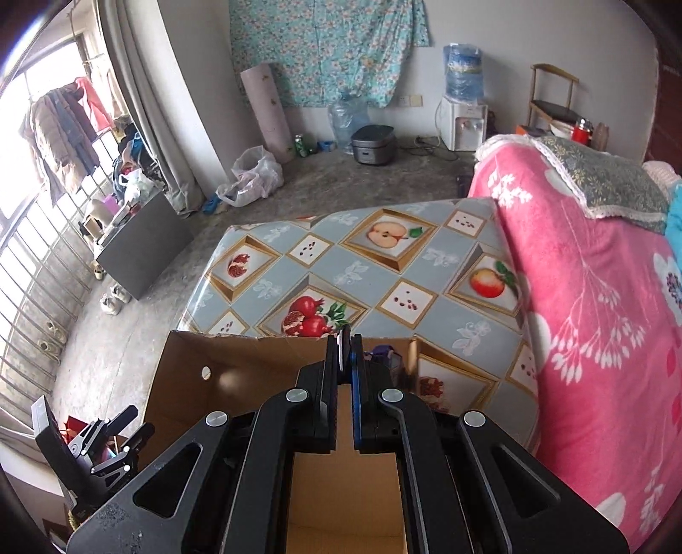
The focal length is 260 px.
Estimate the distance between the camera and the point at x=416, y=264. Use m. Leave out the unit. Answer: 0.40
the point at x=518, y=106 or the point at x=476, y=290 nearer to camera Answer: point at x=476, y=290
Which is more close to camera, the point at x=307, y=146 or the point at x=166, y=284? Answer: point at x=166, y=284
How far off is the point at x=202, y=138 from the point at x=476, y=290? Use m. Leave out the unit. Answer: 1.69
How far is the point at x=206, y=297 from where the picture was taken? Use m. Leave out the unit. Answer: 0.45
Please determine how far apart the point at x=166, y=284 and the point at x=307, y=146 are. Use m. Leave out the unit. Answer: 1.37
